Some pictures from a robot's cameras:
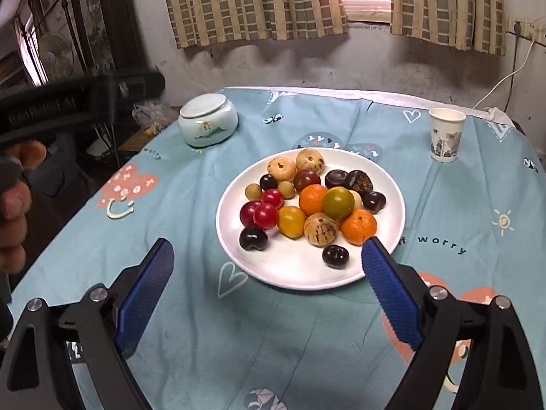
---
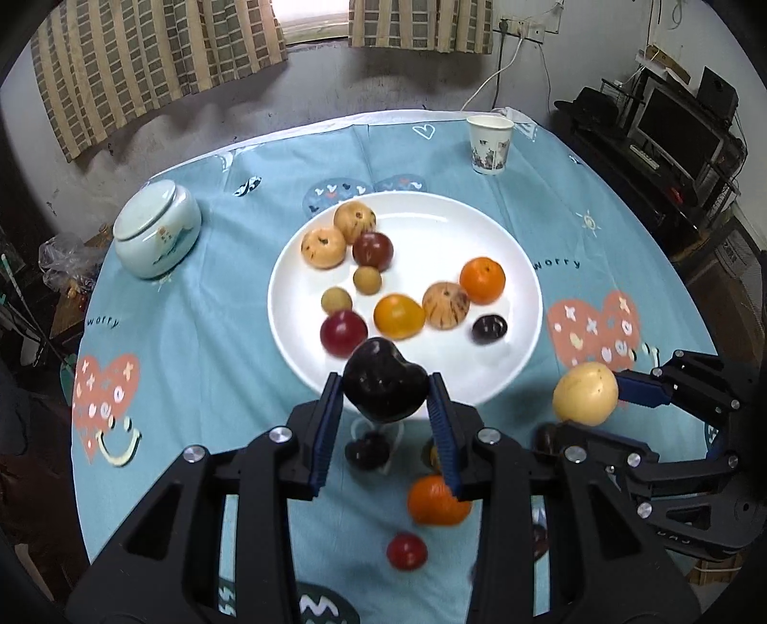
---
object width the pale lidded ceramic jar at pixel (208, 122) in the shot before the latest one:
13.3 cm
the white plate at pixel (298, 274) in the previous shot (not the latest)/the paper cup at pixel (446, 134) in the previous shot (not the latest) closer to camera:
the white plate
